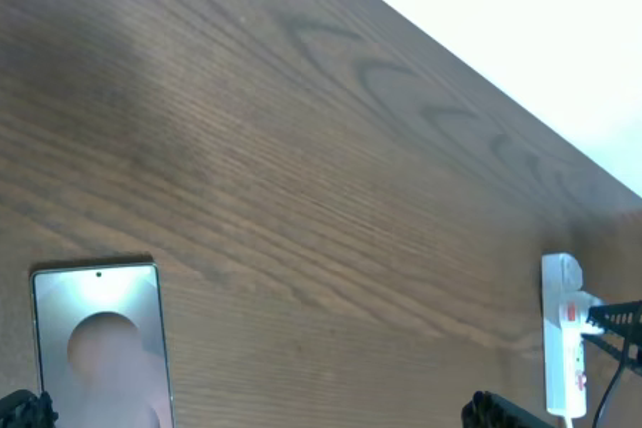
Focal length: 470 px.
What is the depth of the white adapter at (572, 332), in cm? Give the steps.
Actual size: about 20.3 cm
Endpoints: (572, 257), (572, 417)
Apparent size = 417 - 257 = 160 px
Depth = focal length * actual size / apparent size = 470 * 20.3 / 160 = 59.6 cm
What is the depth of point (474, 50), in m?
0.568
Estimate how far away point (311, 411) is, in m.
0.374
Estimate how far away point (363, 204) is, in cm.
44.3
